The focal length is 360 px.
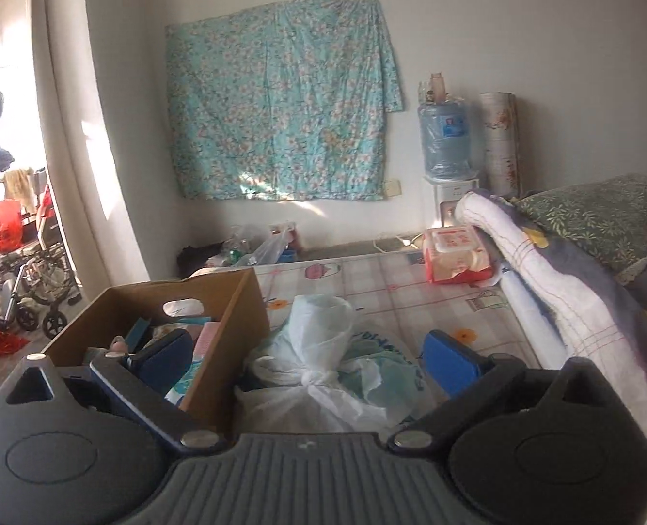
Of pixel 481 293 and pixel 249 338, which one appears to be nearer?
pixel 249 338

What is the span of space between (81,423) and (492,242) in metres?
0.71

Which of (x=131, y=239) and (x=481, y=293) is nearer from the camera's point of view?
(x=481, y=293)

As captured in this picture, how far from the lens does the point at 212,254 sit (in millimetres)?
2088

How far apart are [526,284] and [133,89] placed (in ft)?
6.71

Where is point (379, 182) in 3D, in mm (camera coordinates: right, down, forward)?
(327, -460, 2050)

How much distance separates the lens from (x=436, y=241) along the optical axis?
681 mm

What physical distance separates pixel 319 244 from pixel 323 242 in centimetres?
3.2

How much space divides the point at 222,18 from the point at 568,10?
2.18m

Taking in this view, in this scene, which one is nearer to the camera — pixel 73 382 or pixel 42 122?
pixel 73 382

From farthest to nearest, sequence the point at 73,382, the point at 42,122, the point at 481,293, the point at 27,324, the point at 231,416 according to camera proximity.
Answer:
the point at 27,324
the point at 42,122
the point at 481,293
the point at 231,416
the point at 73,382

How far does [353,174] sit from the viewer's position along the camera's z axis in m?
2.05

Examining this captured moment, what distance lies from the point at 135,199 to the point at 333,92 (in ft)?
4.03

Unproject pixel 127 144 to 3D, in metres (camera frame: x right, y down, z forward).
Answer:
(-1.018, -0.610, 1.617)

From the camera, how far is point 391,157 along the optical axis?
6.580 feet

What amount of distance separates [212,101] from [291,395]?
2015mm

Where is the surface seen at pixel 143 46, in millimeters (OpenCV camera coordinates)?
(-1087, -1317, 1722)

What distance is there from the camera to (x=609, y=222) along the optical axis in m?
0.51

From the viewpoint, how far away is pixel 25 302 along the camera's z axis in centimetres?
165.8

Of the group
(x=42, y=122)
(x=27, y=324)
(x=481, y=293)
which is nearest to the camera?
(x=481, y=293)

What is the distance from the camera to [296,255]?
2.15 metres

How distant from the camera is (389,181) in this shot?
6.772ft

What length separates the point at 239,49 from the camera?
5.908ft
